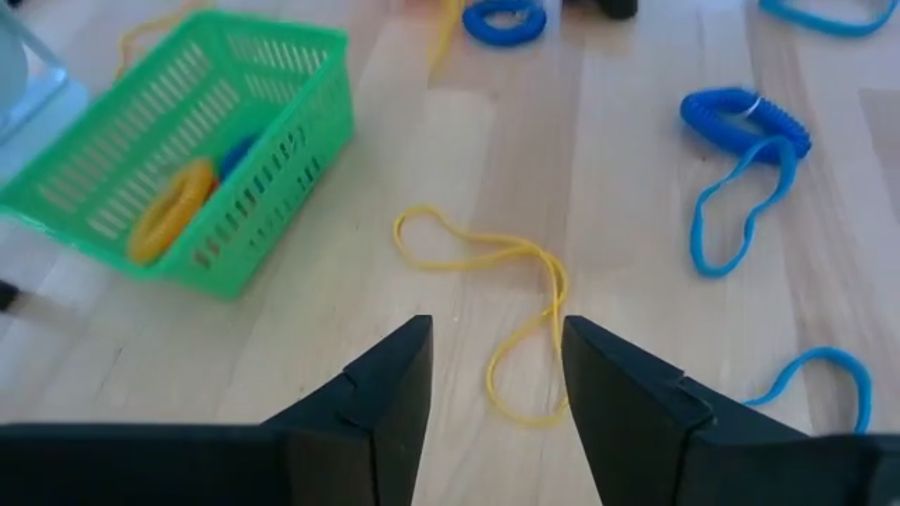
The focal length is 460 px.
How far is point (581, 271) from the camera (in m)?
0.209
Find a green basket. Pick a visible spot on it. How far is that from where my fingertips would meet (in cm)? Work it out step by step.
Where the fingertips would meet: pixel (496, 336), depth ≈ 11.0 cm
Green basket: pixel (242, 78), depth ≈ 28.7 cm
Ahead = object depth - fingertip depth = 28.7 - 11.0 = 17.7 cm
Right of the fingertips ≈ -14.5 cm
Down from the fingertips ≈ -13.3 cm
Distance = √(ahead² + right² + down²) = √(17.7² + (-14.5)² + (-13.3)²) = 26.5 cm
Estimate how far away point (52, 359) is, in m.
0.226
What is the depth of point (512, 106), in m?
0.269
